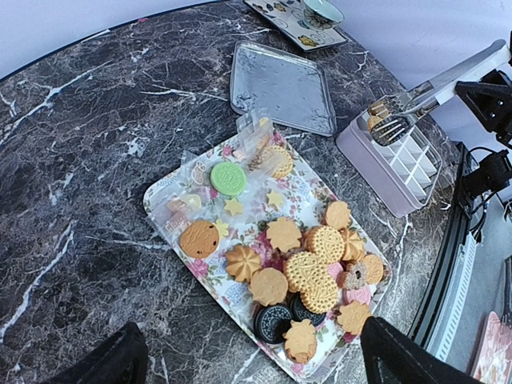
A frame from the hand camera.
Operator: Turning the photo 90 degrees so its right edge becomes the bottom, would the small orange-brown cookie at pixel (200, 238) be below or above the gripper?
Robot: Above.
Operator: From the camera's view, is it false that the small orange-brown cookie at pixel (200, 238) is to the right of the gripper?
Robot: Yes.
